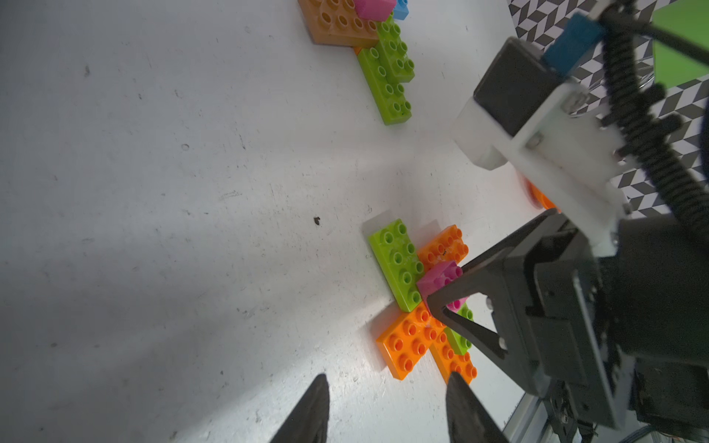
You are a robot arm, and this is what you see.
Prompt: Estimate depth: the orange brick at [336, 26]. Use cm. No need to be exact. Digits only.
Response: 20

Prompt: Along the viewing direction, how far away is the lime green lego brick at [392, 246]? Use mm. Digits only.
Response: 200

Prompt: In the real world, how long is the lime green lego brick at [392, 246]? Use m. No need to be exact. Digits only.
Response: 0.06

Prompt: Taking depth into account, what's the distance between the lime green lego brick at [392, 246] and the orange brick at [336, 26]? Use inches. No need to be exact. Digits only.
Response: 7

